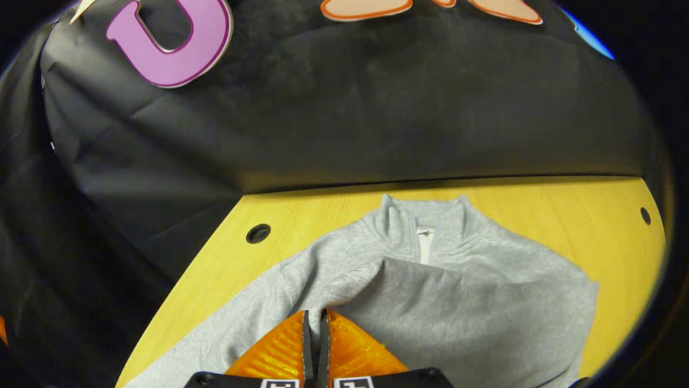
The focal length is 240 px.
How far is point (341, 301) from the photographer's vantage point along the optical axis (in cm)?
14.3

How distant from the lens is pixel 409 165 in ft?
1.311

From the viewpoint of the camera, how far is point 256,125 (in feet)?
1.212

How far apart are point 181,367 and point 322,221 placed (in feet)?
1.210

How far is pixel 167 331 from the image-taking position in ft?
0.833

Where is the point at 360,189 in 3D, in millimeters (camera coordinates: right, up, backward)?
(33, 10, -475)

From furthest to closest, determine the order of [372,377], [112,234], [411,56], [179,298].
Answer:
[112,234], [179,298], [411,56], [372,377]

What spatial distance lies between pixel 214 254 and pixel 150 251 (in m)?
0.387

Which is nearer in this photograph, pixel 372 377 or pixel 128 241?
pixel 372 377

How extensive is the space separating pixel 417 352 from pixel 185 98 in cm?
51.9

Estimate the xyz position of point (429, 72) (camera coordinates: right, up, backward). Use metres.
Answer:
(0.126, 0.196, -0.283)

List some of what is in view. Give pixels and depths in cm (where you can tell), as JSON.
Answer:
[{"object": "bench", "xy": [507, 199], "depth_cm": 34.4}, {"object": "sleeve", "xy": [433, 303]}]

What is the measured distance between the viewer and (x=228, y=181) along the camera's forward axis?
468mm

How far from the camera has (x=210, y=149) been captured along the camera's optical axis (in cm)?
39.9

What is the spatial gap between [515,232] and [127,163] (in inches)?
30.85

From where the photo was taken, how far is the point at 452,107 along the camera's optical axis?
0.314 metres

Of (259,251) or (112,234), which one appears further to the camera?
(112,234)

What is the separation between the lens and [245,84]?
319mm
